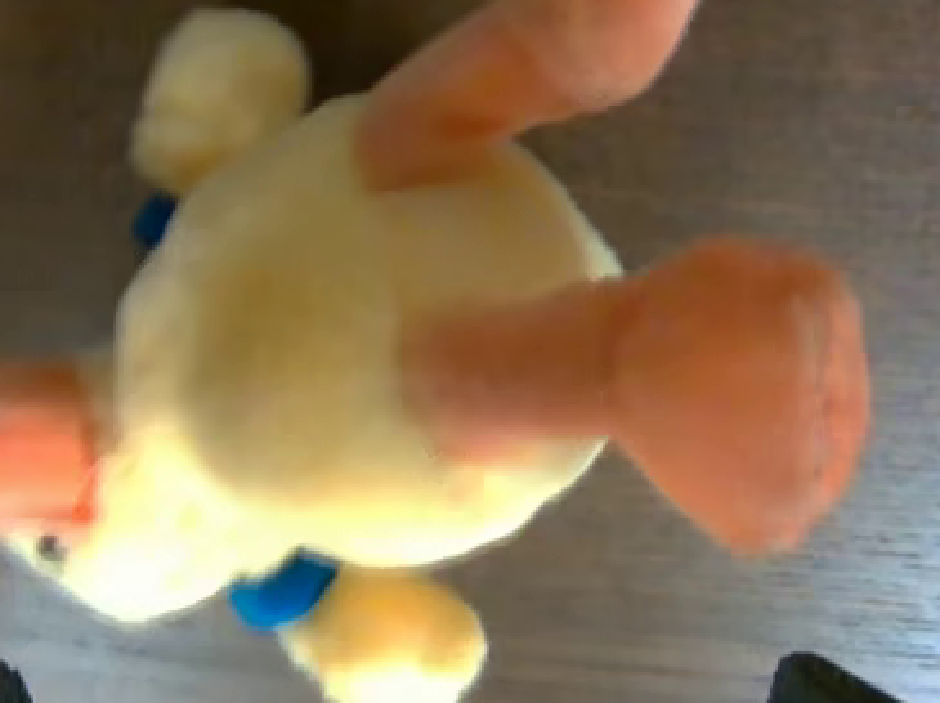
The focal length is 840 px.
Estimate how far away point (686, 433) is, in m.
0.08
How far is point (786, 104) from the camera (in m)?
0.14
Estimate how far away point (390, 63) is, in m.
0.14
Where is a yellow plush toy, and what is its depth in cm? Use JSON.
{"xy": [377, 374], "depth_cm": 9.4}
